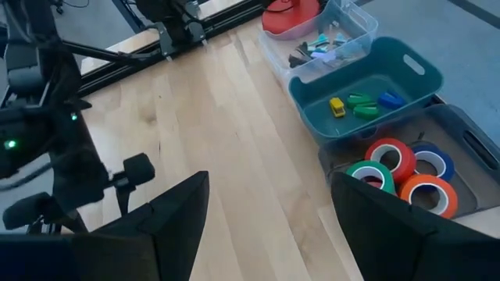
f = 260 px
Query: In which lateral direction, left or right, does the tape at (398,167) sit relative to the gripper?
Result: right
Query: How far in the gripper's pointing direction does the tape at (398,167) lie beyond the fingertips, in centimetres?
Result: 21.5
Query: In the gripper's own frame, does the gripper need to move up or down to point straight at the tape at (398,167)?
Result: down
